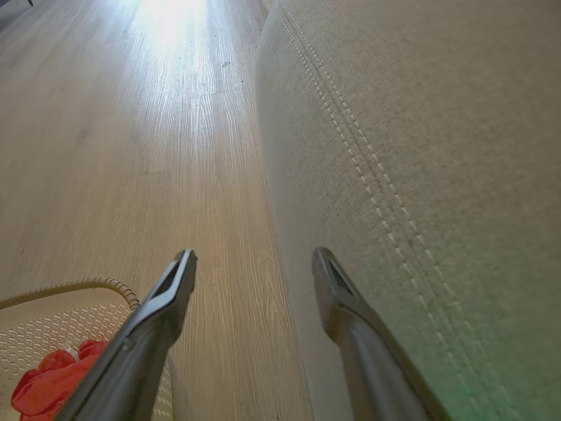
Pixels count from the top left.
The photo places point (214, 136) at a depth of 69.9 centimetres.
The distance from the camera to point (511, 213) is 11.0 centimetres.
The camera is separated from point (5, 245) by 53.2 centimetres.
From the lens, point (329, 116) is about 19.0 centimetres away.
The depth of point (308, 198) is 20.5 centimetres.
